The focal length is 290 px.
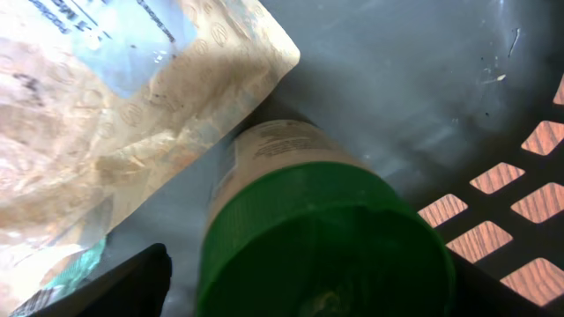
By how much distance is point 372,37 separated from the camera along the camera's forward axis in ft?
0.44

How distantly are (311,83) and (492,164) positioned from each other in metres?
0.10

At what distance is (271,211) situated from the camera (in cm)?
6.1

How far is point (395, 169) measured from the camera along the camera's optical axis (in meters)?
0.16

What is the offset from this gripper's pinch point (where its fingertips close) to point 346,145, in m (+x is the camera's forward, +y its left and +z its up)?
(0.055, -0.034, 0.041)

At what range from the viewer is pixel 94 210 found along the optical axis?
0.319 ft

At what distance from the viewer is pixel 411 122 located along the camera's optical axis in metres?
0.15

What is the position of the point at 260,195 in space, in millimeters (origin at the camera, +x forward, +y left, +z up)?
(68, 5, -9)

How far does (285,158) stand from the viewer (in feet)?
0.26

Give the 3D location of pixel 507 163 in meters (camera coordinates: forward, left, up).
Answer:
(0.143, -0.113, -0.002)

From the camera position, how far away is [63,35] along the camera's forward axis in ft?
0.26

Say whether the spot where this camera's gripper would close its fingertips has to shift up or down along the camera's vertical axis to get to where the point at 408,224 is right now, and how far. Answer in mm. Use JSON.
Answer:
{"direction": "up", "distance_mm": 19}

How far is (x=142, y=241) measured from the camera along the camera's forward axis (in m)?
0.15

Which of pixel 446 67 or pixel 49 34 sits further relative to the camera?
pixel 446 67

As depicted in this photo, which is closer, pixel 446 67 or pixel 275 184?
pixel 275 184

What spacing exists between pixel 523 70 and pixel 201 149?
0.17 metres

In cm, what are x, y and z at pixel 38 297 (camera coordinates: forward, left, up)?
(12.1, 10.4, -5.9)

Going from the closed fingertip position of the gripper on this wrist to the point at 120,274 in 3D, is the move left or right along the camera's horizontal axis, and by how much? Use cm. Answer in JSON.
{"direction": "left", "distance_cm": 3.9}

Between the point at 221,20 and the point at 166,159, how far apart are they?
0.06 metres

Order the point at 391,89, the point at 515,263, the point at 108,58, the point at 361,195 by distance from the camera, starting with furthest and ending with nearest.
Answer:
the point at 391,89 > the point at 515,263 > the point at 108,58 > the point at 361,195

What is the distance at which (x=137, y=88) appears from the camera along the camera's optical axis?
9.1 centimetres

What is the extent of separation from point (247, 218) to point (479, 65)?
151 millimetres

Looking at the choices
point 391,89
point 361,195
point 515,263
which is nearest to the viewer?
point 361,195

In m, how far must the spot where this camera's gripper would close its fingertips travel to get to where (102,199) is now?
0.07

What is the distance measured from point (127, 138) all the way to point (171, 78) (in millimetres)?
25

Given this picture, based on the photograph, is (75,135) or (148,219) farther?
(148,219)

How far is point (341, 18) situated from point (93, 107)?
0.348 ft
